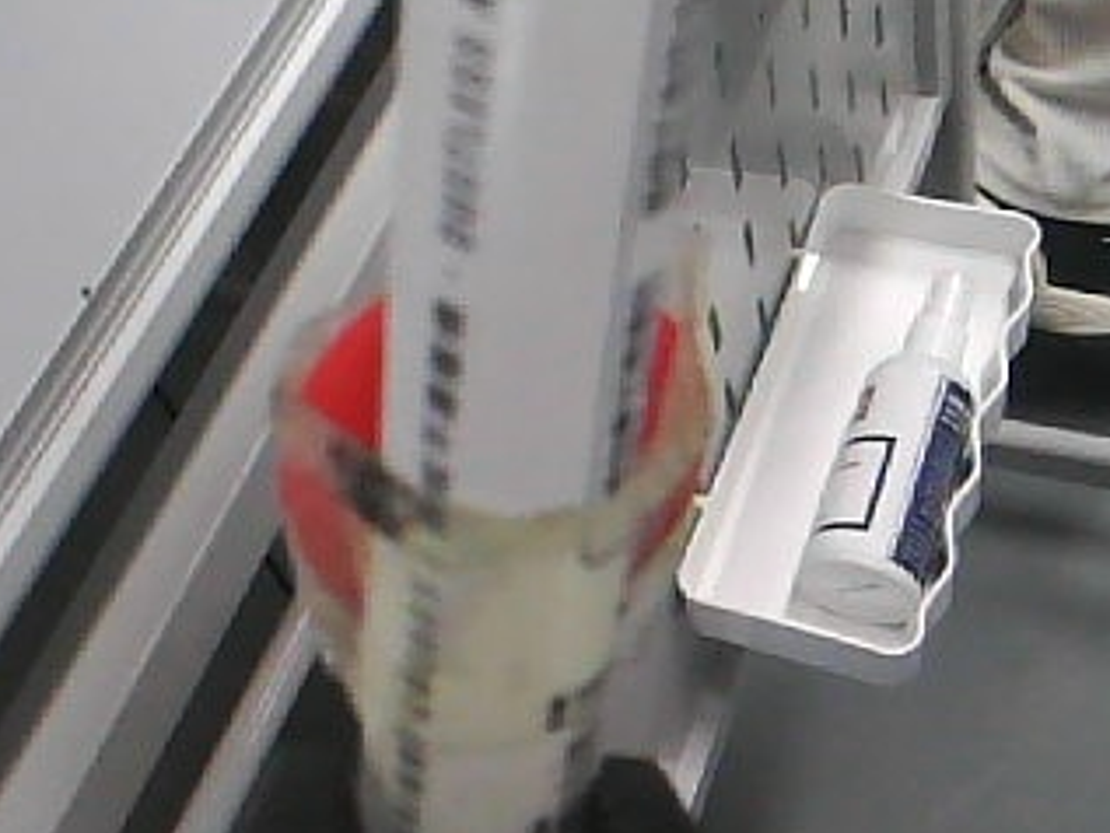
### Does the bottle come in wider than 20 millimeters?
yep

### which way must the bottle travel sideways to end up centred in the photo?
left

